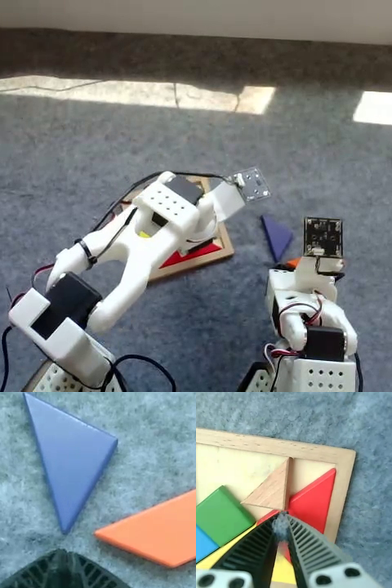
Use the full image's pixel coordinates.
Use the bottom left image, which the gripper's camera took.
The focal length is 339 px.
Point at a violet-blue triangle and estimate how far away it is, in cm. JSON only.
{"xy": [69, 458], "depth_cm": 14.3}
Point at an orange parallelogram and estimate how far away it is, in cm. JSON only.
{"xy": [186, 526], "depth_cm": 13.5}
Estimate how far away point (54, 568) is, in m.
0.11
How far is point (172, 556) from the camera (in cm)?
13.2
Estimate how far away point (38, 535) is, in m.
0.14
